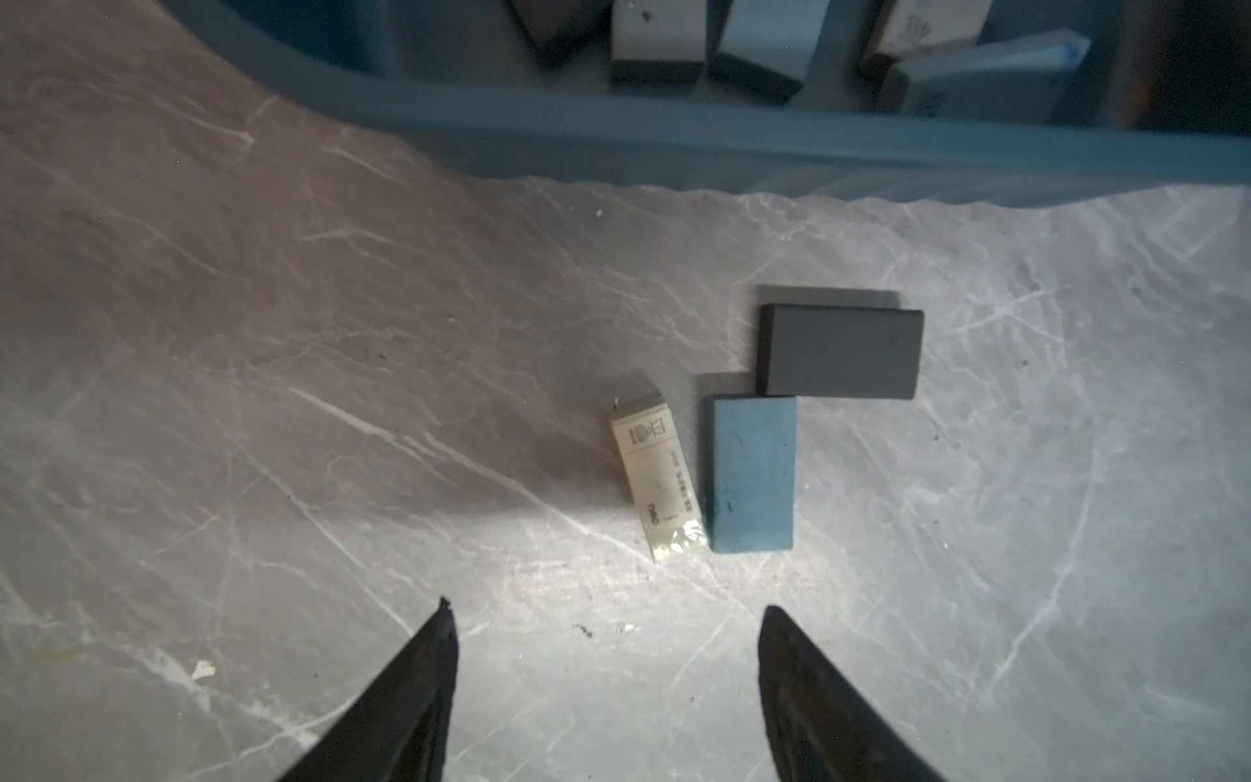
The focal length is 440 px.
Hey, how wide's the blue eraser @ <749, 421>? approx. 1.0 inches
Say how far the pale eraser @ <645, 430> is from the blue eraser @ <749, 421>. approx. 1.2 inches
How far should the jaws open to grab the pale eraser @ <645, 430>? approx. 0.7 inches
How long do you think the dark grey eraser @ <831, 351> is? approx. 1.8 inches
